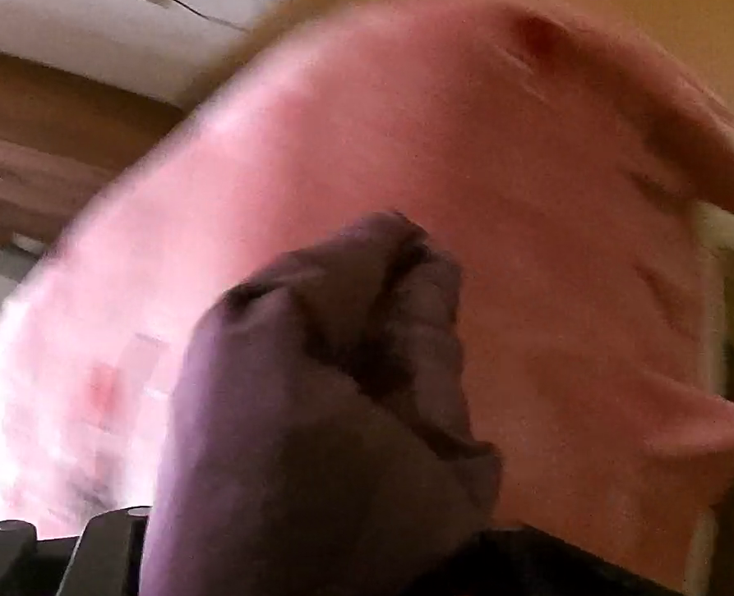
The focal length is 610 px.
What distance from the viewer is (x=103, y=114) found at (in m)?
1.519

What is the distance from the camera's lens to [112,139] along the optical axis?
1.528 metres

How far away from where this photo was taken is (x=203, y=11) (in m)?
1.293

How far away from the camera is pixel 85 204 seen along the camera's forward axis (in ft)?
5.548

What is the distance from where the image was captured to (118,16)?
1.285 metres

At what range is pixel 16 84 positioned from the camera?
1.369 metres

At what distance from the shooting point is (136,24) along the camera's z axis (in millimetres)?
1317
